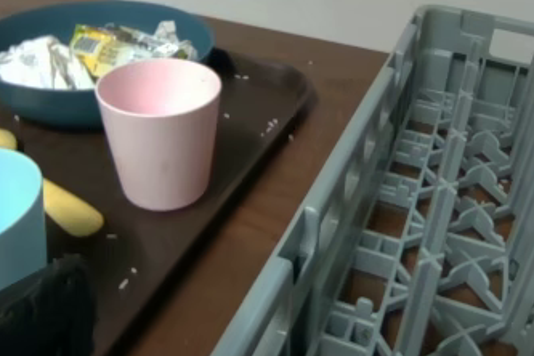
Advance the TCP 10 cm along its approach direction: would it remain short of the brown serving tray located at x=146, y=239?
Yes.
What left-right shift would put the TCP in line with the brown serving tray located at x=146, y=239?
Should be 12.3 cm to the left.
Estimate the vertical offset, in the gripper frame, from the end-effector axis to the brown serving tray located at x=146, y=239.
Move the gripper 14.0 cm down.
